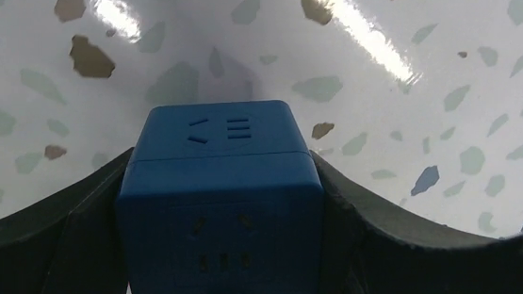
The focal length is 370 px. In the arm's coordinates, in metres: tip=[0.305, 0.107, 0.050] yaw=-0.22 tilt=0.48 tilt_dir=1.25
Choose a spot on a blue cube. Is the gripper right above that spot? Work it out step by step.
Blue cube: pixel (220, 204)
Spot straight below the gripper: (223, 157)
Offset right in the picture ≈ -0.001 m
Offset up in the picture ≈ 0.014 m (measured parallel to the ground, though from here the point appears below the landing spot)
Picture right, in the arm's axes = (cos(yaw), sin(yaw)) = (cos(-0.22), sin(-0.22)) = (0.976, -0.218)
Picture up, in the arm's axes = (-sin(yaw), cos(yaw)) = (0.218, 0.976)
Move = offset right · picture right + offset up · picture up = -0.001 · (0.976, -0.218) + 0.014 · (0.218, 0.976) = (0.002, 0.014) m
Goal = tip + move = (0.305, 0.107) + (0.002, 0.014) = (0.307, 0.121) m
Distance to move = √(0.002² + 0.014²) = 0.014 m
Lined up (within 0.02 m)? 0.014 < 0.02, so yes
